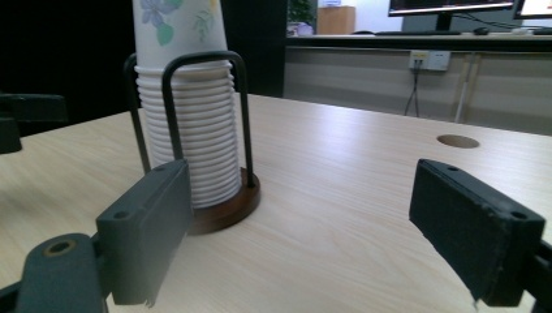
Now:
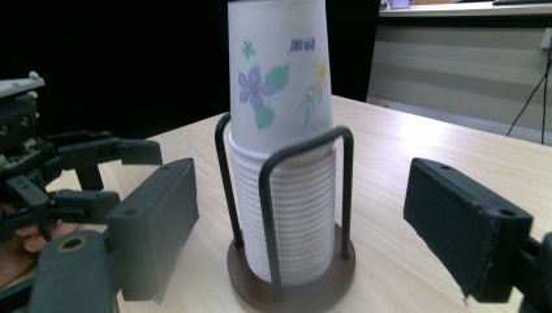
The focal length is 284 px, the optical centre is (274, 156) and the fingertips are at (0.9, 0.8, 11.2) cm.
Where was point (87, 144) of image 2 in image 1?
out of view
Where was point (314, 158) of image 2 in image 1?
[212, 75]
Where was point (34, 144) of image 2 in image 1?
out of view
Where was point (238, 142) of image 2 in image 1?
[142, 64]
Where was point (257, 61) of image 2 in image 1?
out of view
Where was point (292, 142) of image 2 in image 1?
[190, 53]
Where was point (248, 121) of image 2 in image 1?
[150, 40]
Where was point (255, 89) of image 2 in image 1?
[155, 8]
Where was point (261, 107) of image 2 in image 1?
[161, 24]
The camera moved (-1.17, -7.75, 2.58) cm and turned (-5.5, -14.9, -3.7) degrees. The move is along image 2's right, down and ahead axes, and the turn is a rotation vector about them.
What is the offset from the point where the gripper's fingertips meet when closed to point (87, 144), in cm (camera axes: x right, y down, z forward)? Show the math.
Match in image 1: out of view, so can't triangulate
Depth by eye ≈ 24.6 cm
Right of the camera ≈ -16.4 cm
Down from the camera ≈ -1.1 cm
From the fingertips = (right, down, depth) − fingertips = (-16.4, -1.1, 24.6) − (0.9, 0.8, 11.2) = (-17.3, -1.9, 13.4) cm
Would closing now pinch that exact spot? no
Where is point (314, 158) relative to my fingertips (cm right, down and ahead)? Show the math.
Match in image 1: (212, 75)
Lens distortion: small
Corrected for the turn = (212, 75) rotated by (5.5, 14.9, 3.7) degrees = (292, 45)
Shift in y = 45 − 158 = -113 px
Pixels from centre = 45 − 156 = -111 px
Depth = (focal length × move down − pixels from centre × move ahead) / shift = (284 × (-7.75) − (-111) × 2.58) / (-113) = (-2201 − (-286.38)) / (-113) = -1914.62 / (-113) = 16.9 cm
Right of the camera = (x − centre x) × depth / focal length = (314 − 274) × 16.9 / 284 = 2.4 cm
Down from the camera = (y − centre y) × depth / focal length = (158 − 156) × 16.9 / 284 = 0.1 cm
From the fingertips = (right, down, depth) − fingertips = (2.4, 0.1, 16.9) − (0.9, 0.8, 11.2) = (1.5, -0.7, 5.7) cm
Would closing now pinch that exact spot? no
